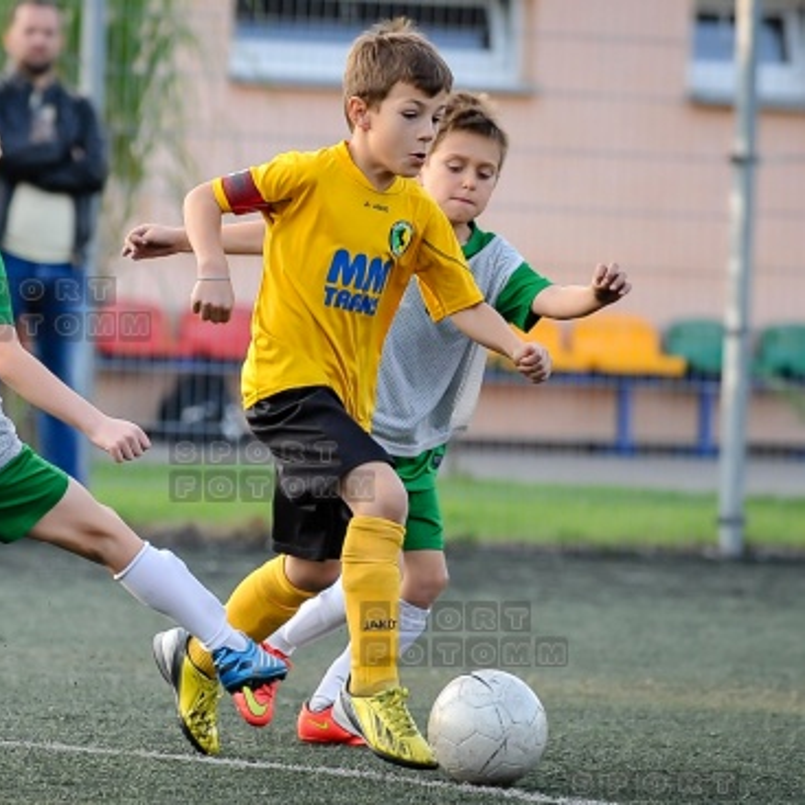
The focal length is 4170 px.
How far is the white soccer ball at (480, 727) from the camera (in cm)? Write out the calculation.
Endpoints: (426, 728), (549, 728)
True size ≈ 26.3 cm
Size in the image = 549 − 426 = 123 px
Distance from the camera = focal length × true size / size in the image = 4170 × 26.3 / 123 = 891.6 cm
